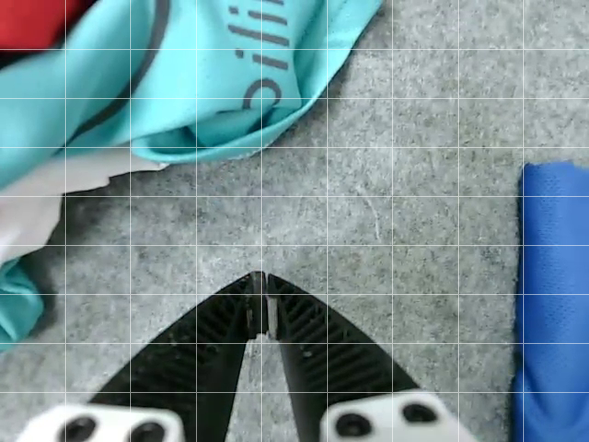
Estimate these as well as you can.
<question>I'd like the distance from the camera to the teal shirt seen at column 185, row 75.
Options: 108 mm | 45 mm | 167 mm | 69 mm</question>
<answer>108 mm</answer>
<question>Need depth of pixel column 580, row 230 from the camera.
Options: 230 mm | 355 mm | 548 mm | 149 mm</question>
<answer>149 mm</answer>
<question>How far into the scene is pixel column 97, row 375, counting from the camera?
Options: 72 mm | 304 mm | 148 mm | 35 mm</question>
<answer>148 mm</answer>
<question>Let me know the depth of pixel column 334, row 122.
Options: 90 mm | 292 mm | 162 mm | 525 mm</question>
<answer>162 mm</answer>
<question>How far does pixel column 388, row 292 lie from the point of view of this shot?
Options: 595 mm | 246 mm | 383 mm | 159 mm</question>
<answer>159 mm</answer>
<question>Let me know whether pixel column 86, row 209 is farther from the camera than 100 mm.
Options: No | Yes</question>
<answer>Yes</answer>
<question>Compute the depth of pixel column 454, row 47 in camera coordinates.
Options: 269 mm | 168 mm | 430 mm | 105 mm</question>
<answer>168 mm</answer>
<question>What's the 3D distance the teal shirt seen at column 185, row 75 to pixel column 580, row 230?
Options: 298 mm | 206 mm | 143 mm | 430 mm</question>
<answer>143 mm</answer>
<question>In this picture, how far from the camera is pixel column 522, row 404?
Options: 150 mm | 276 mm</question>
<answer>150 mm</answer>
